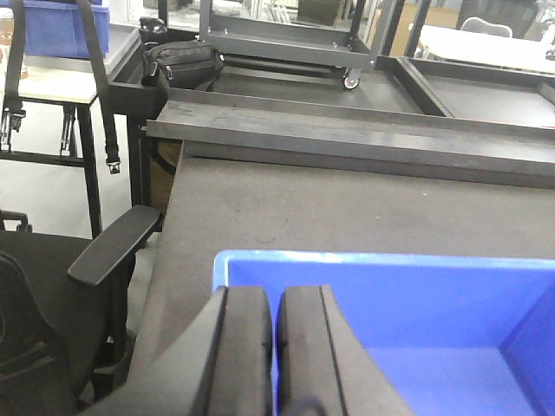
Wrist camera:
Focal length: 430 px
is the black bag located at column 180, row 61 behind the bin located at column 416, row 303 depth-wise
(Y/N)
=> Y
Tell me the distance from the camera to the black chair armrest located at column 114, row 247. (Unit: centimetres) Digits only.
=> 93.3
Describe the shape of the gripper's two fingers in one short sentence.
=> The two fingers are long and straight, with flat ends.
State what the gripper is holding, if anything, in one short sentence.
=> The gripper doesn't appear to be holding anything.
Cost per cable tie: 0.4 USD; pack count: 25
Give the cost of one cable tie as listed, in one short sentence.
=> One cable tie costs 0.4 USD.
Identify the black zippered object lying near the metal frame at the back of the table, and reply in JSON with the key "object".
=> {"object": "bag"}
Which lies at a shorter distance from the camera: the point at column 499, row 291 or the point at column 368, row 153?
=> point at column 499, row 291
